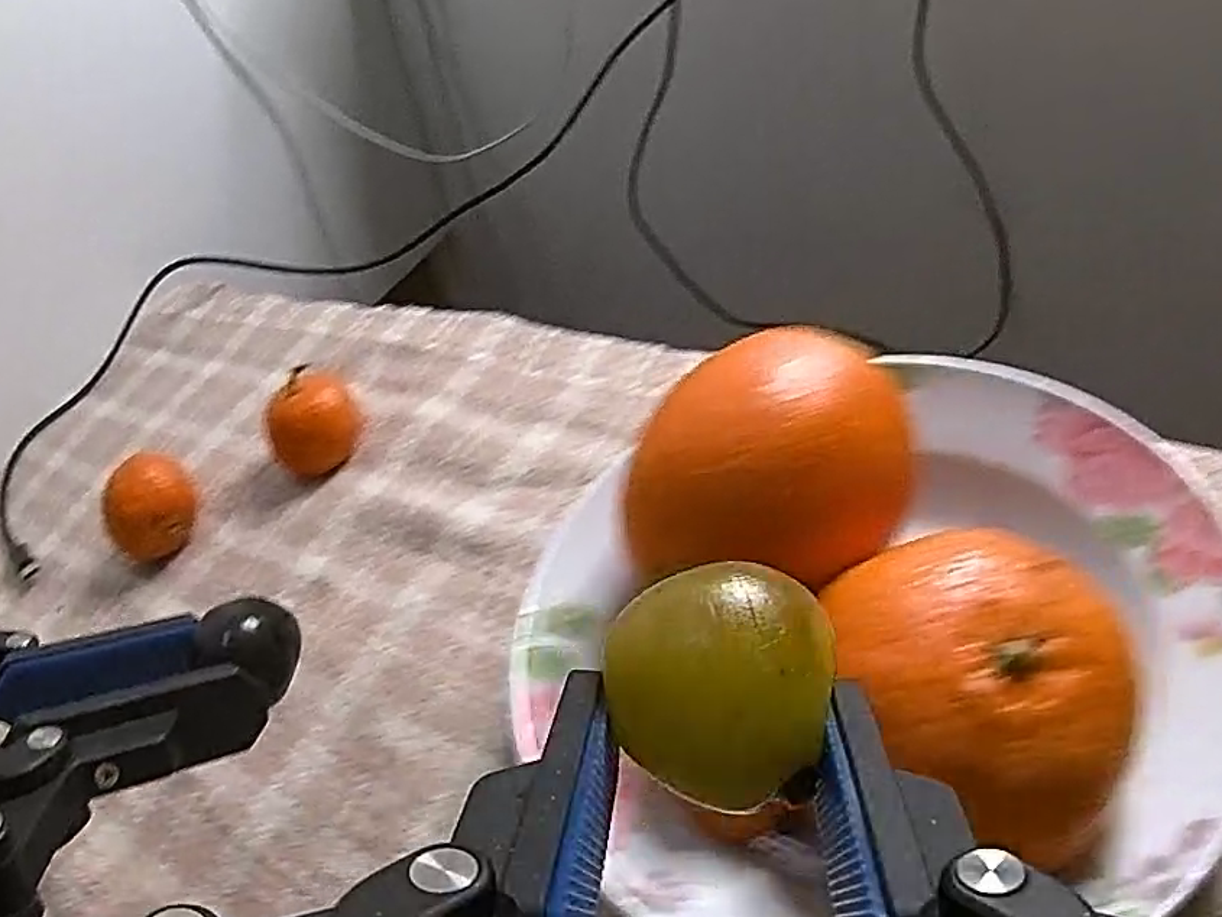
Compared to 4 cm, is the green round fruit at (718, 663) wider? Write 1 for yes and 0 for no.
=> 0
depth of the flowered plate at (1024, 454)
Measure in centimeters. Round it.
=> About 24 cm.
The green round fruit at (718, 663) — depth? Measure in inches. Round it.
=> About 4 in.
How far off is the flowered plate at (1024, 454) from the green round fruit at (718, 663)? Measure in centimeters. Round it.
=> About 16 cm.
